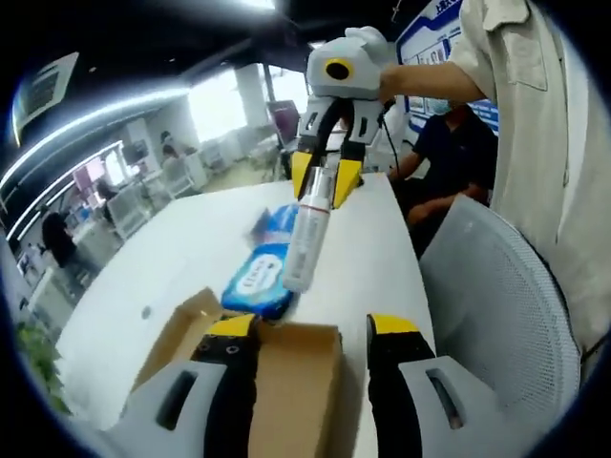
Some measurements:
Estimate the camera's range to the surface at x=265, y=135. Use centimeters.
423.1 centimeters
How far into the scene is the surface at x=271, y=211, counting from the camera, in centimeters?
63.6 centimeters
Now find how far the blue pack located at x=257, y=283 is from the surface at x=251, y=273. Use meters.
0.036 meters
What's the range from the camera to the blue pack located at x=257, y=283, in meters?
0.335 meters
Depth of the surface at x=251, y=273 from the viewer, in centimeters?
36.3 centimeters
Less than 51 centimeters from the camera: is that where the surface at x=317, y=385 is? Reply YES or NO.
YES
